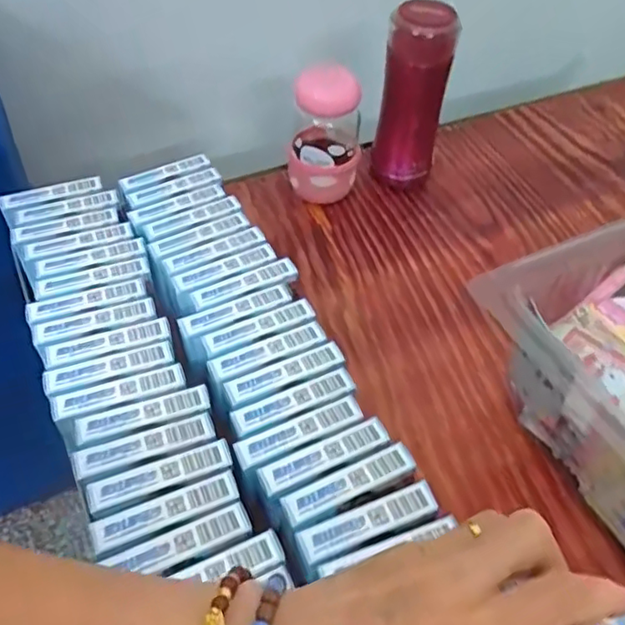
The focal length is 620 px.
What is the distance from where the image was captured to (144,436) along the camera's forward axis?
1.372 ft

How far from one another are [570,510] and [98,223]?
0.46 m

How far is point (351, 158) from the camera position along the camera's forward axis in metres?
0.64

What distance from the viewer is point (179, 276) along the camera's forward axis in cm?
52.0

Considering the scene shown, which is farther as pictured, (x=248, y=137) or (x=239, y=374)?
(x=248, y=137)

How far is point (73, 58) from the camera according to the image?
763mm

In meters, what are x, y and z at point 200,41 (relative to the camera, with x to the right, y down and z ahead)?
(-0.149, -0.362, 0.826)

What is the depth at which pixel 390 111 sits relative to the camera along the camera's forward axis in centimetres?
64.9

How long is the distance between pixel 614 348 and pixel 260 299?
0.27 meters

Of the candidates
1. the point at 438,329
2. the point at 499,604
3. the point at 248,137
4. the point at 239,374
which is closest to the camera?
the point at 499,604

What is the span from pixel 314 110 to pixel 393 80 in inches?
3.33

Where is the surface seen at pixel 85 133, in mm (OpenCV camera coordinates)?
(-337, -266, 918)

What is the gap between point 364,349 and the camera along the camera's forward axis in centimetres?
55.9

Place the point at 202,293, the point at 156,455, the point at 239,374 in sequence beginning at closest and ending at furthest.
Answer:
the point at 156,455
the point at 239,374
the point at 202,293

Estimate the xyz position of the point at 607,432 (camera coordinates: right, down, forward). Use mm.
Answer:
(192, 78, 403)

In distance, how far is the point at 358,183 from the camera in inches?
29.38

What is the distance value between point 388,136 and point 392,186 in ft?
0.20

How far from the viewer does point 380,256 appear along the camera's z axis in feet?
2.09

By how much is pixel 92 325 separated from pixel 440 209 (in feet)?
1.29

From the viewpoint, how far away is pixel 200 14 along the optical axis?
2.538ft

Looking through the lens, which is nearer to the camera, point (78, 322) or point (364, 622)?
point (364, 622)

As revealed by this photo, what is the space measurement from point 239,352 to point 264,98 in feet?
2.03
